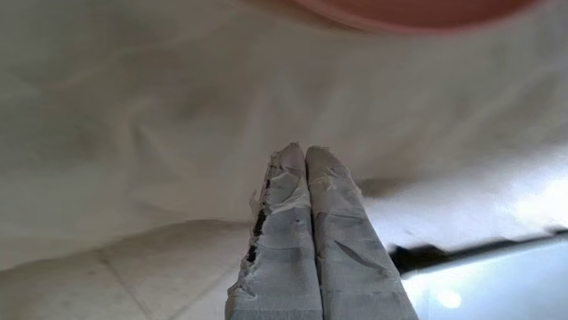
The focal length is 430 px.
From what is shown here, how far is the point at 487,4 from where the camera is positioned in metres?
0.19

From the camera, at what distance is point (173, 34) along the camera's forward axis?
0.576ft

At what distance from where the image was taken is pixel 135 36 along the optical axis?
171 mm

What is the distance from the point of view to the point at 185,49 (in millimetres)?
177

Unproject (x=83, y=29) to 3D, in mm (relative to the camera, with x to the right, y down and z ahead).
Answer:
(-77, -50, 164)

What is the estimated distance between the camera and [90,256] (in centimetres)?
59.2

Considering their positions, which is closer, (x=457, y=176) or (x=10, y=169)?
(x=10, y=169)

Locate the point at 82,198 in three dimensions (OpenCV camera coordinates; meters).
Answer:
(-0.089, 0.017, 0.183)

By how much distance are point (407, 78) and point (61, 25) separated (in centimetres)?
15.4

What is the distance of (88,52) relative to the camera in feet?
0.54

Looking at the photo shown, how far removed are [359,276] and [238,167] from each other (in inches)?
5.23

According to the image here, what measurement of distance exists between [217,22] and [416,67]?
9.8 cm

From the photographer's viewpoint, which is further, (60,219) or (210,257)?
(210,257)

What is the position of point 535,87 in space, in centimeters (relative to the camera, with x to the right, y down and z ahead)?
(15.0, -4.3, 26.0)

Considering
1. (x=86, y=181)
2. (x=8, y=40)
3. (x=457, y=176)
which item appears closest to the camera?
(x=8, y=40)

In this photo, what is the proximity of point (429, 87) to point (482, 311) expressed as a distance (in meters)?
0.31

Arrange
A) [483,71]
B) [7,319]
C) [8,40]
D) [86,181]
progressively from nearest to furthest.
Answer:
[8,40], [86,181], [483,71], [7,319]

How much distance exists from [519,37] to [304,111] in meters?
0.13

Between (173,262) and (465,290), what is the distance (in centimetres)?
38.8

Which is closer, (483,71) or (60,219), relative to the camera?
(60,219)

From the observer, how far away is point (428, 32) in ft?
0.58

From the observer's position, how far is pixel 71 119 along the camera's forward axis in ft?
0.54

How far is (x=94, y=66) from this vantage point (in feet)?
0.54
